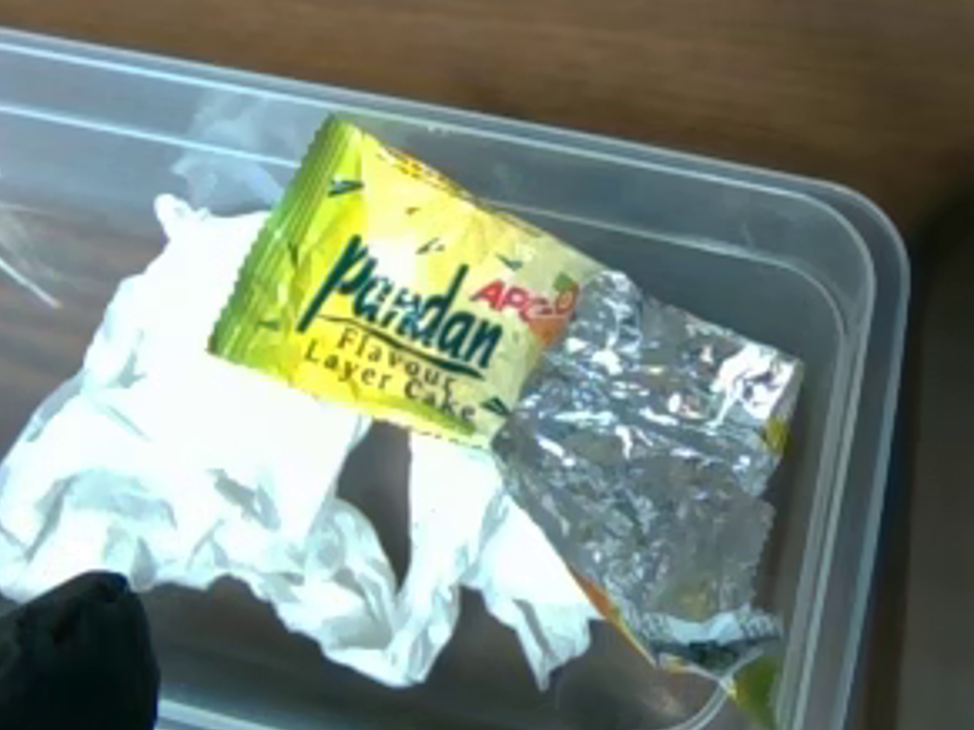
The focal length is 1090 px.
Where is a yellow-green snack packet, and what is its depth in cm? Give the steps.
Position in the image: (399, 306)
Endpoints: (266, 229), (522, 374)
Span in pixels = sqrt((522 - 266)**2 + (374 - 229)**2) = 294 px
True span ~ 6.3 cm
Depth = focal length * true span / span in pixels = 1090 * 6.3 / 294 = 23.4 cm
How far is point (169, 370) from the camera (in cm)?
26.8
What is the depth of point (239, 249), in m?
0.288
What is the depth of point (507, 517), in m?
0.268
